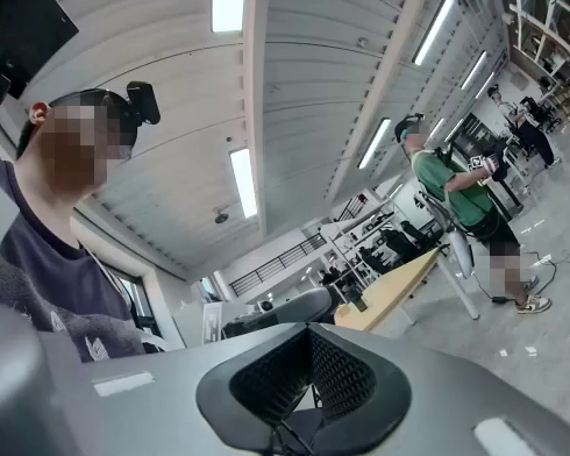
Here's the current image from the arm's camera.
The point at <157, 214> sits 2.02 m from the camera.
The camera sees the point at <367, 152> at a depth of 2.95 m.
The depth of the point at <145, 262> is 2.14 m.
